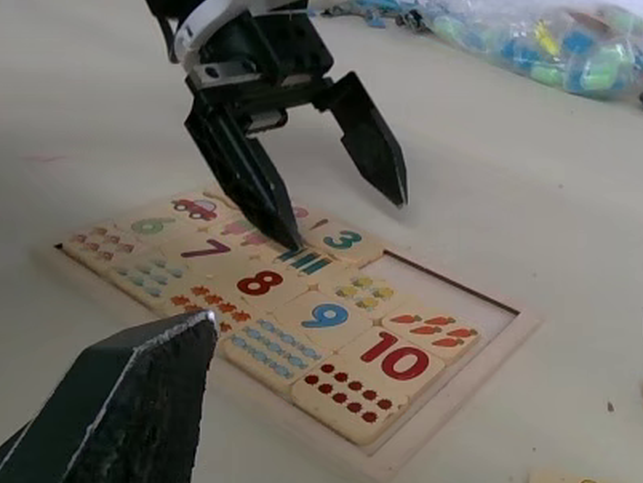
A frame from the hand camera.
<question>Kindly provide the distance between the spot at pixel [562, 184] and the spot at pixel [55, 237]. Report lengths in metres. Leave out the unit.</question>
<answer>0.308</answer>
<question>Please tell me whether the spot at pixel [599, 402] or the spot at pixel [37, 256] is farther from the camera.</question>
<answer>spot at pixel [37, 256]</answer>
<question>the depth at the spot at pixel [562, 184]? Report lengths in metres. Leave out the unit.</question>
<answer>0.414</answer>
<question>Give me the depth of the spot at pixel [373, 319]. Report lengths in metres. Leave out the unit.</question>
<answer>0.260</answer>
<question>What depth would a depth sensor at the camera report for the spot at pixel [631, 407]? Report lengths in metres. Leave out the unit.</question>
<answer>0.228</answer>
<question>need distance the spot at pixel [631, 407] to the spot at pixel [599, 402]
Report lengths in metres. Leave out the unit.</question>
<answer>0.012</answer>
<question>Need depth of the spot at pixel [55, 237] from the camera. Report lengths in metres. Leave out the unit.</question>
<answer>0.311</answer>
